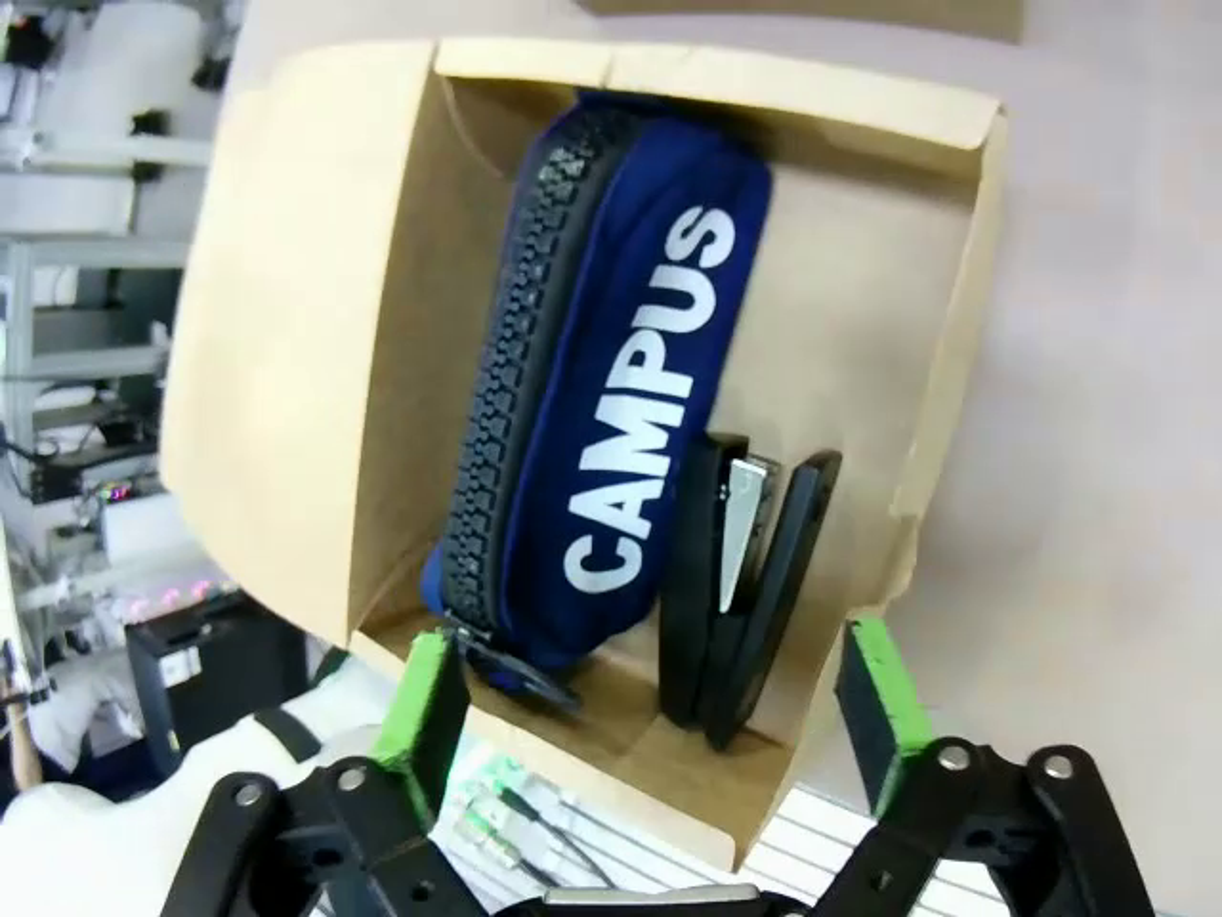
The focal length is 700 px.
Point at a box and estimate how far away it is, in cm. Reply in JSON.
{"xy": [337, 291], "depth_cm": 24.5}
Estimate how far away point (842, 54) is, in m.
0.22
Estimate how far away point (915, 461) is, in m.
0.16
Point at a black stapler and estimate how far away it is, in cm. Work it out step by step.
Location: (728, 612)
Edges: (667, 570), (792, 605)
Size in pixels = sqrt((792 - 667)**2 + (605 - 570)**2) = 130 px
True size ~ 4.8 cm
Depth = focal length * true size / size in pixels = 700 * 4.8 / 130 = 25.8 cm
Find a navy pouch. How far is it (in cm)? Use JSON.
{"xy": [638, 211], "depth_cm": 19.9}
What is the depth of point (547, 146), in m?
0.20
